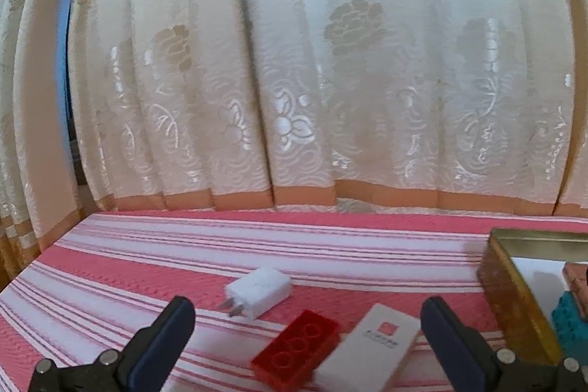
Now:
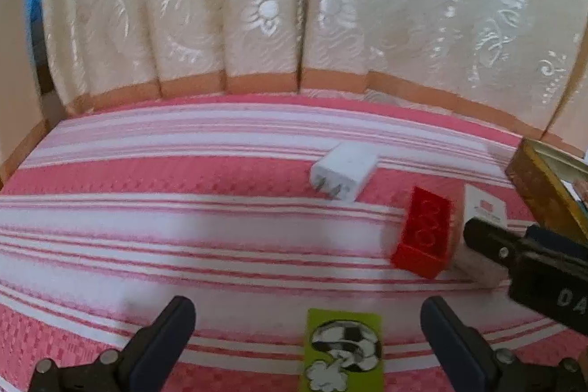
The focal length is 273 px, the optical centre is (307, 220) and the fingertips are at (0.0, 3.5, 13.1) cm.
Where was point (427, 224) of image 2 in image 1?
[294, 347]
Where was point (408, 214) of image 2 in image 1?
[280, 337]
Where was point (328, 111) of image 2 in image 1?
[285, 226]
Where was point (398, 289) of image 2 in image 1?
out of view
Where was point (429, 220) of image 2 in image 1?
[300, 343]
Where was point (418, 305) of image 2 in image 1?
out of view
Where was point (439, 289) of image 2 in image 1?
out of view
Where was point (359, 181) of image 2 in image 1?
[255, 303]
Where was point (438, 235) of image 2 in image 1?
[301, 358]
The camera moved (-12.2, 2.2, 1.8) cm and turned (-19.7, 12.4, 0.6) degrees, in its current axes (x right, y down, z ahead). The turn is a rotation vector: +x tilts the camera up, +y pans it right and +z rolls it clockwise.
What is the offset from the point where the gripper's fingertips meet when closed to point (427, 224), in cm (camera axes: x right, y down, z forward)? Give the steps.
In image 1: (294, 347)
Lens distortion: small
Corrected for the turn = (294, 347) rotated by (19.7, -12.4, -0.6) degrees = (237, 247)
Disparity in x = 237 - 427 = -190 px
Pixels from centre = 237 - 307 = -70 px
Depth = (focal length · move right - pixels from centre · move ahead) / disparity = (273 · (-12.2) - (-70) · 1.8) / (-190) = (-3330.6 - (-126)) / (-190) = -3204.6 / (-190) = 16.9 cm
Right of the camera ≈ 7.9 cm
Down from the camera ≈ 0.2 cm
Offset = (right, down, depth) - fingertips = (7.9, 0.2, 16.9) - (0.0, 3.5, 13.1) = (7.9, -3.3, 3.8) cm
If I closed now, would that point be between the fingertips? no
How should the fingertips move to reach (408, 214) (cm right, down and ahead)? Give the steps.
In image 1: (280, 337)
Lens distortion: small
Corrected for the turn = (280, 337) rotated by (19.7, -12.4, -0.6) degrees = (223, 240)
Disparity in x = 223 - 408 = -185 px
Pixels from centre = 223 - 307 = -84 px
Depth = (focal length · move right - pixels from centre · move ahead) / disparity = (273 · (-12.2) - (-84) · 1.8) / (-185) = (-3330.6 - (-151.2)) / (-185) = -3179.4 / (-185) = 17.2 cm
Right of the camera ≈ 6.8 cm
Down from the camera ≈ -0.4 cm
Offset = (right, down, depth) - fingertips = (6.8, -0.4, 17.2) - (0.0, 3.5, 13.1) = (6.8, -3.9, 4.1) cm
If I closed now, would that point be between the fingertips? no
